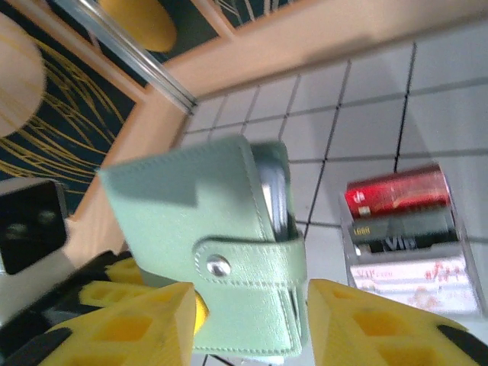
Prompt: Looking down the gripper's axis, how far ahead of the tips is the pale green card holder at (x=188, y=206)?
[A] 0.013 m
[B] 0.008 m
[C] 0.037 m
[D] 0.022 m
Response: [C] 0.037 m

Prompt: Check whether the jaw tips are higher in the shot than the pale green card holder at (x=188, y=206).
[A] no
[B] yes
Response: [A] no

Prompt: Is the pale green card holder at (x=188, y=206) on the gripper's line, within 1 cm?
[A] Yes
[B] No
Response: [B] No

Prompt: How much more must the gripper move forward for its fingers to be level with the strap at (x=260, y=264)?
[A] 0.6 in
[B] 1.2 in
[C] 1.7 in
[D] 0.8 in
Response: [B] 1.2 in

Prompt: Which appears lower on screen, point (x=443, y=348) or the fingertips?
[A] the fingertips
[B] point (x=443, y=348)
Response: [B] point (x=443, y=348)

